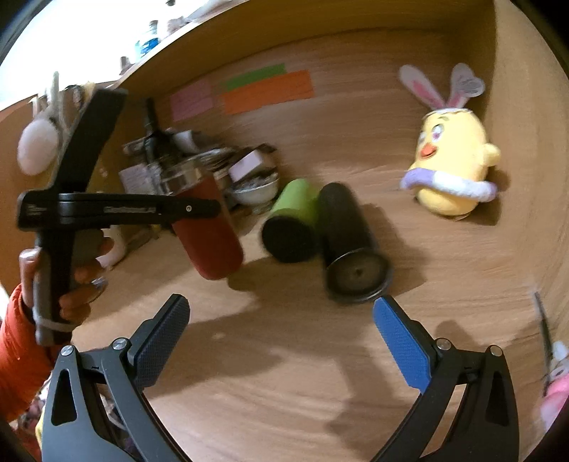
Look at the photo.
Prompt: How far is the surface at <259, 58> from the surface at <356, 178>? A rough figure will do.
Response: 348 millimeters

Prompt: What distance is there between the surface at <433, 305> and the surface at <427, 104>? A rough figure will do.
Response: 358 millimeters

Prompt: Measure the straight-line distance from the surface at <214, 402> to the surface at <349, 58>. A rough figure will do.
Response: 545 millimeters

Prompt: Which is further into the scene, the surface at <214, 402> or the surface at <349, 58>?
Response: The surface at <349, 58>

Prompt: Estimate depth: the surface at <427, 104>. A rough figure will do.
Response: 284 millimeters

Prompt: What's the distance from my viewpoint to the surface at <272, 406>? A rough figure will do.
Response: 124 millimeters

